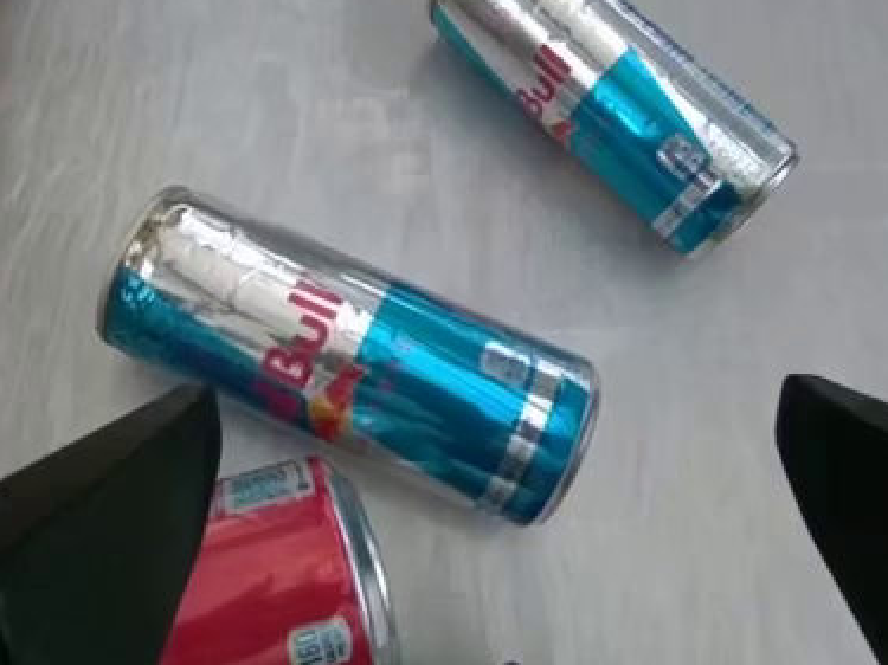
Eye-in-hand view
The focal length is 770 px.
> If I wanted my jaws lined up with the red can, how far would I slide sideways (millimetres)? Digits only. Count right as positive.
-42
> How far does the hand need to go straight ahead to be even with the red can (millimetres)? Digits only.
32
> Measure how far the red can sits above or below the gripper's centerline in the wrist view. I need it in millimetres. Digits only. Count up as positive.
-74
